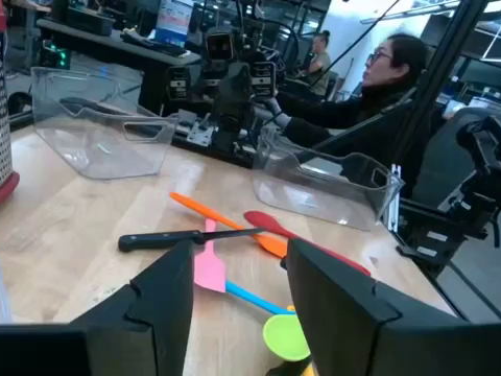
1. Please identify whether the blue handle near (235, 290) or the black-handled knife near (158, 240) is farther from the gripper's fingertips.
black-handled knife
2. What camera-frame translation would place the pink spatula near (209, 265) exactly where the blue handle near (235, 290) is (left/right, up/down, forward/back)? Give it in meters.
right: 0.026 / down: 0.021 / back: 0.021
